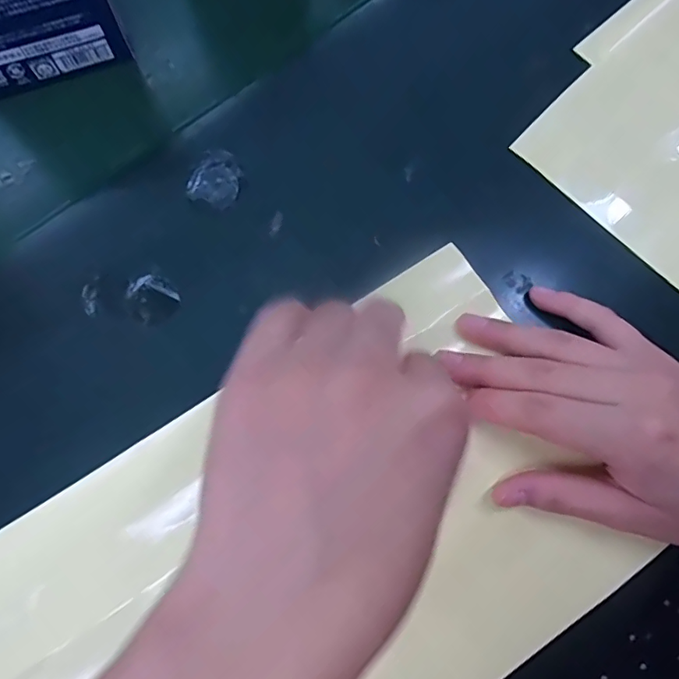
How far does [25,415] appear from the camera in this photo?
13.67 inches

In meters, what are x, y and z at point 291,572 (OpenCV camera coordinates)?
(-0.011, 0.053, 0.119)

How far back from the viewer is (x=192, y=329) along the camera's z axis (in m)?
0.248

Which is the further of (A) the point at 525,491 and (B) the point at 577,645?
(B) the point at 577,645

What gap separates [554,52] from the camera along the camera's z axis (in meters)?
0.287

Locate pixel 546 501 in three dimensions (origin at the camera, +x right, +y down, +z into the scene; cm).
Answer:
(8.6, 6.7, 21.7)

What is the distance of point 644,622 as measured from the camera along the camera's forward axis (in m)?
0.338

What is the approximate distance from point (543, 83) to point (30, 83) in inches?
10.84

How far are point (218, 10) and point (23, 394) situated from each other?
28.2 centimetres

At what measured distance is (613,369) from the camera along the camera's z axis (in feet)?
0.706

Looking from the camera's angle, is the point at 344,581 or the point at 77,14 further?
the point at 77,14

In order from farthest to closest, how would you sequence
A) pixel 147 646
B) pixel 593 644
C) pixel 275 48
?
1. pixel 275 48
2. pixel 593 644
3. pixel 147 646

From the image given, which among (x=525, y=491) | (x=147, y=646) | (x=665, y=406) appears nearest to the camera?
(x=147, y=646)

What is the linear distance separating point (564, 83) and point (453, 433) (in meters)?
0.244

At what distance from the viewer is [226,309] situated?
0.821 ft

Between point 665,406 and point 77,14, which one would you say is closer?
point 665,406

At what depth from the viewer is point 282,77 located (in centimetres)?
40.1

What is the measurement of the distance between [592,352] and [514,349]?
0.031 metres

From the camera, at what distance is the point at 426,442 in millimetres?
130

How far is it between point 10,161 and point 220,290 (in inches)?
7.78

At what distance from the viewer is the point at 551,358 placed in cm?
22.5

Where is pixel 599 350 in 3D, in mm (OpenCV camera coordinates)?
(112, 5, 224)
